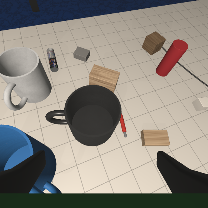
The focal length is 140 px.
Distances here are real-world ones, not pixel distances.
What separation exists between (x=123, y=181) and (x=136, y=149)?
0.201 ft

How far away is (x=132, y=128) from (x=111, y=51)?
226mm

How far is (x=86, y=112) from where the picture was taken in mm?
295

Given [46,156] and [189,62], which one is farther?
[189,62]

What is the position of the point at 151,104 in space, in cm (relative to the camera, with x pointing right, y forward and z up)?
(11.1, 32.2, -0.2)

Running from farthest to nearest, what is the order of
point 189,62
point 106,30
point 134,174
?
point 106,30 → point 189,62 → point 134,174

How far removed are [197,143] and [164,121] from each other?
0.257 feet

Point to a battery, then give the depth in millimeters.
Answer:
(52, 60), 332 millimeters

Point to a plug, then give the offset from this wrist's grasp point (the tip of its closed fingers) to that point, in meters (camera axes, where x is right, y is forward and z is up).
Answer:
(123,126), offset (0.042, 0.166, 0.001)

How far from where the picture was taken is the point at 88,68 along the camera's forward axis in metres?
0.353

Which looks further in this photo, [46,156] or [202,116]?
[202,116]

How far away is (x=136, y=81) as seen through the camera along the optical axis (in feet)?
1.146

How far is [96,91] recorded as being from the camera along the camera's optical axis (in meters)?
0.254

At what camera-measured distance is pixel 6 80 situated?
0.746ft

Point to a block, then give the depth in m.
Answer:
[155,138], 0.269 m

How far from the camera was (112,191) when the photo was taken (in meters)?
0.238

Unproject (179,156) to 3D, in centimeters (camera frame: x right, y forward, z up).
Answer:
(15.2, 27.5, -10.4)

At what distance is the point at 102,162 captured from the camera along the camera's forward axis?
257 mm

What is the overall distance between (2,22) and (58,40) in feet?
4.977

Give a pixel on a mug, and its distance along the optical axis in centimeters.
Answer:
(90,114), 29.3 centimeters

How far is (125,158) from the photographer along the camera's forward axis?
26.4 centimetres
